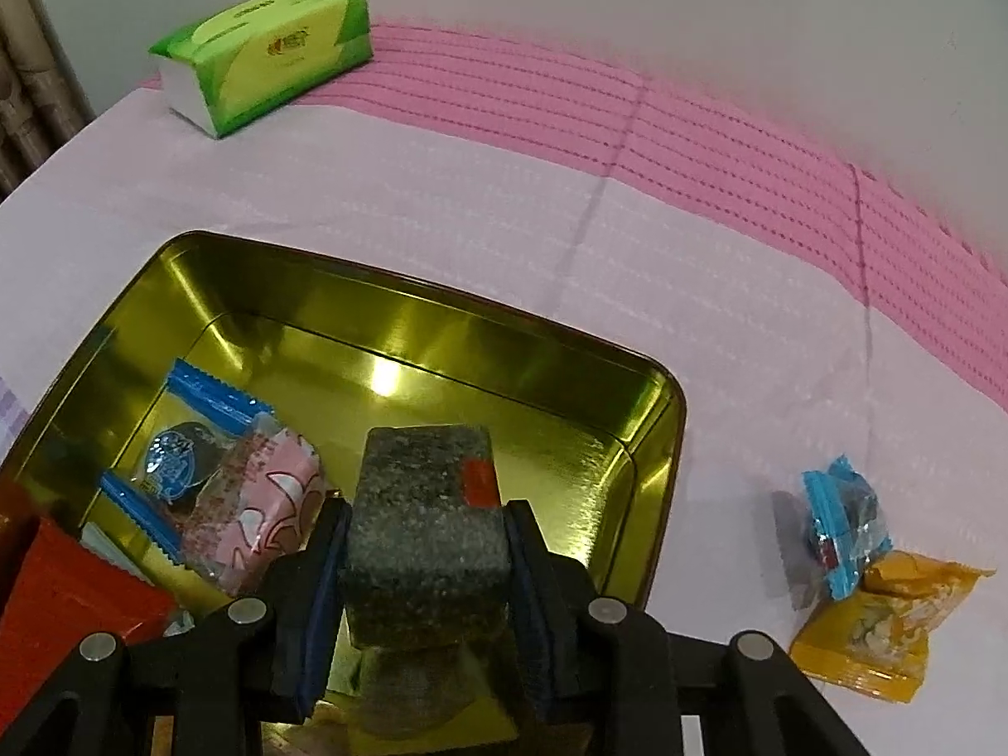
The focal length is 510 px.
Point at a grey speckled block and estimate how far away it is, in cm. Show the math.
Pixel: (425, 574)
Edges: (348, 539), (505, 534)
Size in the image = √((505 − 348)² + (539 − 534)²) = 157 px
True size ≈ 3.1 cm
Depth = focal length × true size / size in the image = 510 × 3.1 / 157 = 10.1 cm
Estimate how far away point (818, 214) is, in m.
0.224
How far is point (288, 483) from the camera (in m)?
0.129
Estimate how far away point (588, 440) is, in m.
0.162
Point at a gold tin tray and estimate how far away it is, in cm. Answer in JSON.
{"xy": [351, 349], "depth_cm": 18.3}
